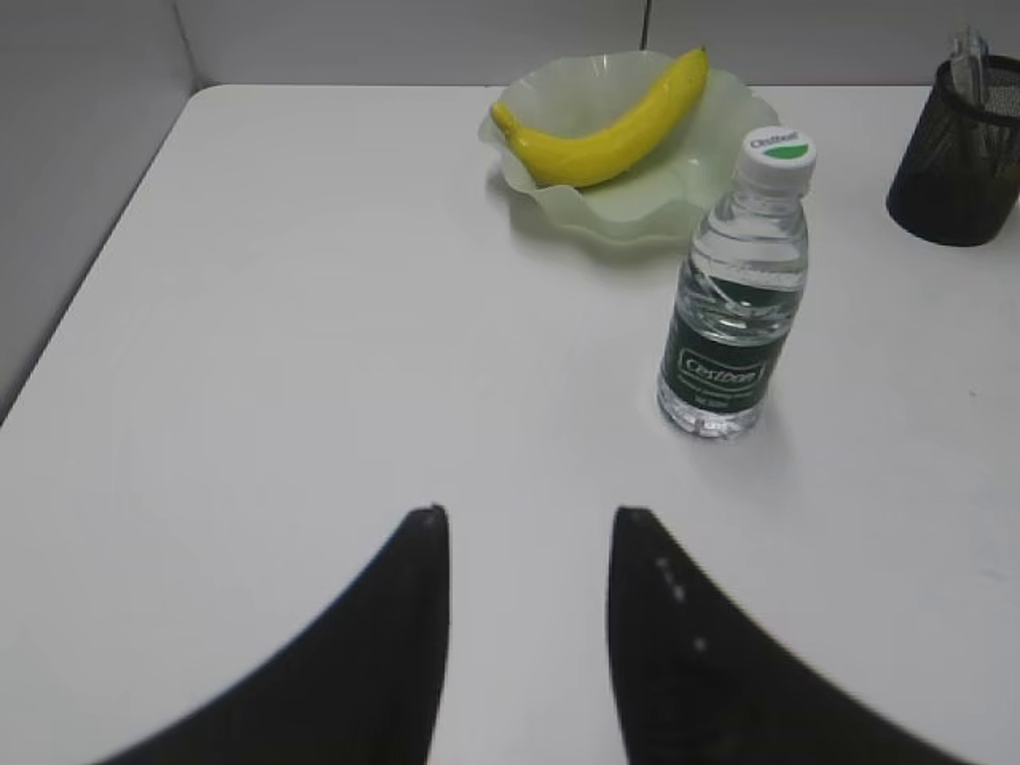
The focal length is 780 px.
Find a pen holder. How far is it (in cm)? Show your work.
Location: (957, 160)
Opposite edges: (935, 242), (1008, 57)
Apparent size = √((1008 − 935)² + (242 − 57)²) = 199 px
True size ≈ 12.9 cm
Distance from the camera = focal length × true size / apparent size = 780 × 12.9 / 199 = 50.6 cm
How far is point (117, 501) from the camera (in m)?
0.410
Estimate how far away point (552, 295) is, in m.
0.515
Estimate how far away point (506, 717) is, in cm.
33.6
